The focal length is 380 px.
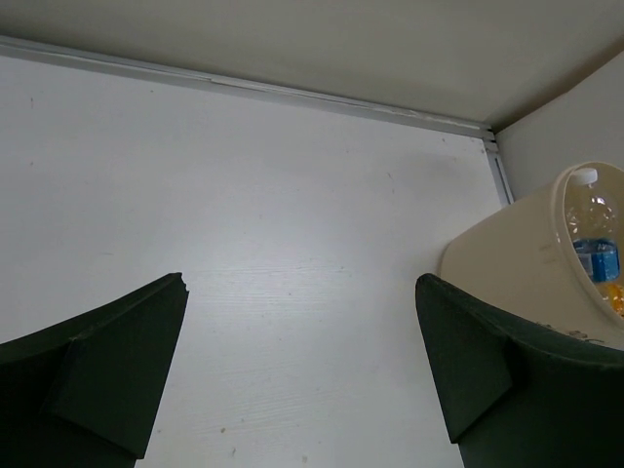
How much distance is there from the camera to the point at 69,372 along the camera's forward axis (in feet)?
0.264

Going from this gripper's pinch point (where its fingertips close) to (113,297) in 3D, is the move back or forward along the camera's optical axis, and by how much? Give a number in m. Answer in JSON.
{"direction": "forward", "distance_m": 0.300}

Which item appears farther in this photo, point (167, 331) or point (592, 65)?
point (592, 65)

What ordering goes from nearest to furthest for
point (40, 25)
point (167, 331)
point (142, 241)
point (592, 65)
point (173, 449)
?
point (167, 331) < point (173, 449) < point (142, 241) < point (40, 25) < point (592, 65)

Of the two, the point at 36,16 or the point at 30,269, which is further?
the point at 36,16

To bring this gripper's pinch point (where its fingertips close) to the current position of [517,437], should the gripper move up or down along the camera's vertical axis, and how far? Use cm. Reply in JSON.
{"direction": "down", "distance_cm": 2.4}

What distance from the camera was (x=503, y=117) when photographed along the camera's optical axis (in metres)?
0.853

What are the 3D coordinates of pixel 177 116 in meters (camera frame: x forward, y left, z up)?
(0.564, 0.203, 0.183)

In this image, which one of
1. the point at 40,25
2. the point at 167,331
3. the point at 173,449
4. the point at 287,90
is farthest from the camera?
the point at 287,90

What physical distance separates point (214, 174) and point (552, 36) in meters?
0.617

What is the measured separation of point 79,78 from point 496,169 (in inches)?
30.82

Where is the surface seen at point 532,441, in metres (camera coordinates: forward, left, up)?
(0.072, -0.041, -0.038)

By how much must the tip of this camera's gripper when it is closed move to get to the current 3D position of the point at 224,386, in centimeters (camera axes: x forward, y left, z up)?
(31.1, 10.3, -16.2)

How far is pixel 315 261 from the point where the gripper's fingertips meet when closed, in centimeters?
41.6

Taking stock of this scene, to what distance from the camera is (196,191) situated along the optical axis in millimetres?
534

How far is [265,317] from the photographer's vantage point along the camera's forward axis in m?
0.509

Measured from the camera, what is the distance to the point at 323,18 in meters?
0.564

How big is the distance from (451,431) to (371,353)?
0.450 m

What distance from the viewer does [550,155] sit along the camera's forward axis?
2.543 ft

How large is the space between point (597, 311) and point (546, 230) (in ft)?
0.331

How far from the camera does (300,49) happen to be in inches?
24.10

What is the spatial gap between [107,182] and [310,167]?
0.971 feet

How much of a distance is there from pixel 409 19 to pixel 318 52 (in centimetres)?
15.0

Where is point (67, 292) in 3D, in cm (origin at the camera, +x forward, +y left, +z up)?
(43.4, 28.4, -6.0)

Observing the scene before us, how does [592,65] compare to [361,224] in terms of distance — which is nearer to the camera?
[361,224]

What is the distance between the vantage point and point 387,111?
2.436ft

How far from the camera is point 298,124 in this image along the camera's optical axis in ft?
2.112
